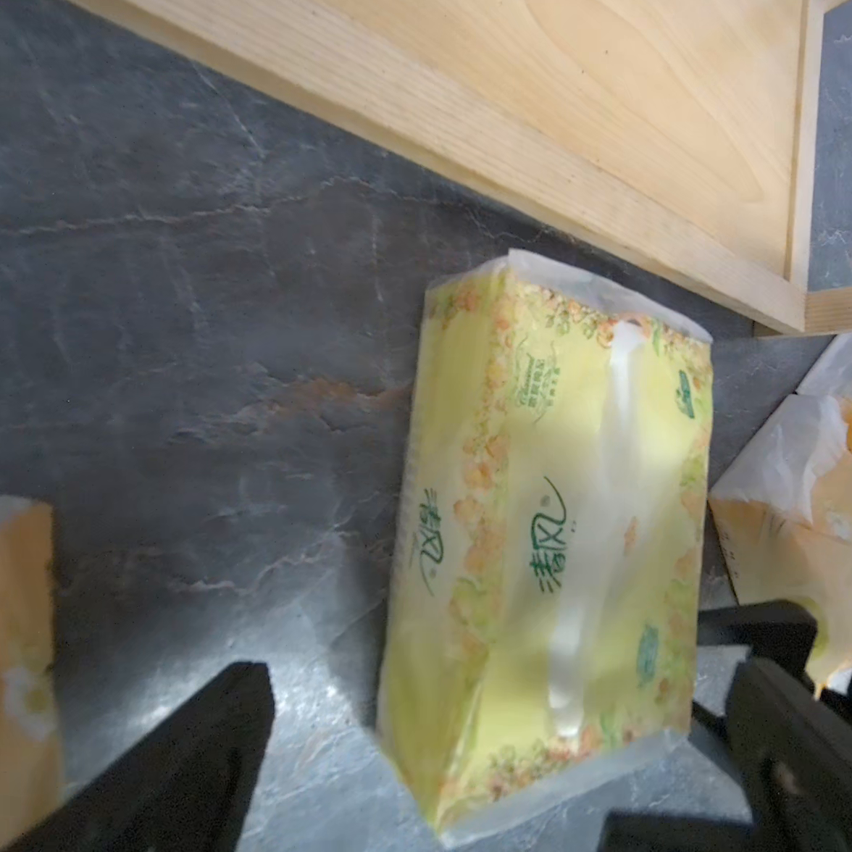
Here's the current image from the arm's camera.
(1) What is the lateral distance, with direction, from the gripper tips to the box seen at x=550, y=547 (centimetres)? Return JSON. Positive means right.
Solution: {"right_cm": 1.5}
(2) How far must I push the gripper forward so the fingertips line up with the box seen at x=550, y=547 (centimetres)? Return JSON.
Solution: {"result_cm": 3.5}
